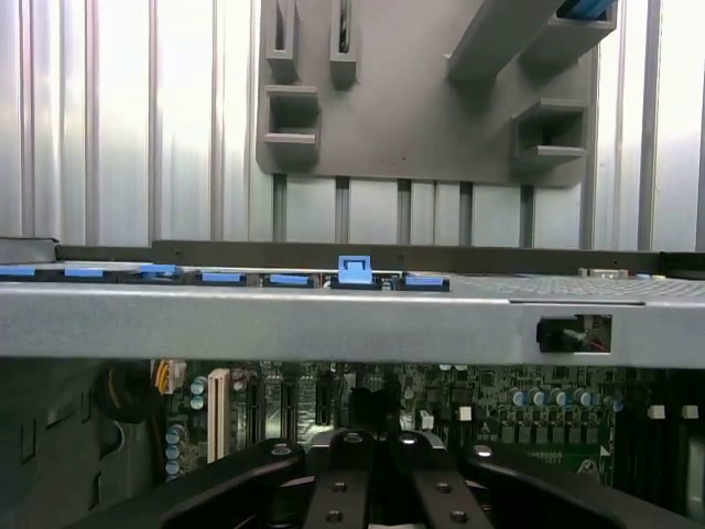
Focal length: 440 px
The distance from the camera to pixel 566,21 is 0.234 m.
From the viewpoint of this photo, pixel 560,228 is 0.281 m away.
In this image, the depth of pixel 622,331 is roughly 0.111 m.
As the crow flies, pixel 566,21 to pixel 304,313 is 0.233 m.
The camera is separated from pixel 505,239 by 0.281 m.
